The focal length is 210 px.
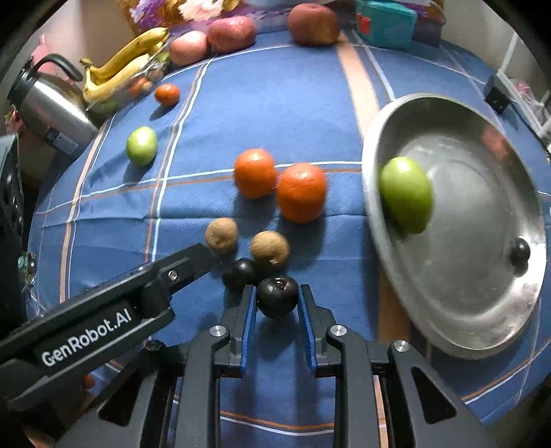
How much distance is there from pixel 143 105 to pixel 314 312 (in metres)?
0.371

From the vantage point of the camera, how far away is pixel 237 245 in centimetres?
16.0

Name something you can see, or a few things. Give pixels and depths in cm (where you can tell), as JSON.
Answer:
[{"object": "green apple", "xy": [406, 195], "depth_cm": 11.4}, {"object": "metal plate", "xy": [464, 275]}, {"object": "teal box", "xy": [385, 20]}, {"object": "small dark fruit", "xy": [520, 253]}, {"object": "small tangerine", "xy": [166, 94], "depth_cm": 20.2}, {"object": "steel kettle", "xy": [48, 110]}]

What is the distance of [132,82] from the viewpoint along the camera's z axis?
0.220 m

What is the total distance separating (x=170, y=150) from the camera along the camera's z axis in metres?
0.201

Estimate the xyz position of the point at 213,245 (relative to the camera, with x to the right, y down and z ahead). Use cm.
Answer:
(-4.3, 0.6, 14.6)

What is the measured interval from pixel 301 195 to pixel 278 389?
13.9 centimetres

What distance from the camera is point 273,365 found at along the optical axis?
13.4cm

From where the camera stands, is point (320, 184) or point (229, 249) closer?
point (320, 184)

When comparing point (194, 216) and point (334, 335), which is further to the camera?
point (194, 216)

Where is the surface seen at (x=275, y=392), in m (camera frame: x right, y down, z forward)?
(0.001, 0.116, 0.127)

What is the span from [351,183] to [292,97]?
0.113 m

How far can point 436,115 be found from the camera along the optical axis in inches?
5.31

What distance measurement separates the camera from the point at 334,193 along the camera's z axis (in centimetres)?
15.4

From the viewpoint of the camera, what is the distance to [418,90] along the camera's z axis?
0.159 metres

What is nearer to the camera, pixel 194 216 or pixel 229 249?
pixel 229 249

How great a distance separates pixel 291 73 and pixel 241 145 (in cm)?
11.9

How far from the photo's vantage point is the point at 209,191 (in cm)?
17.6
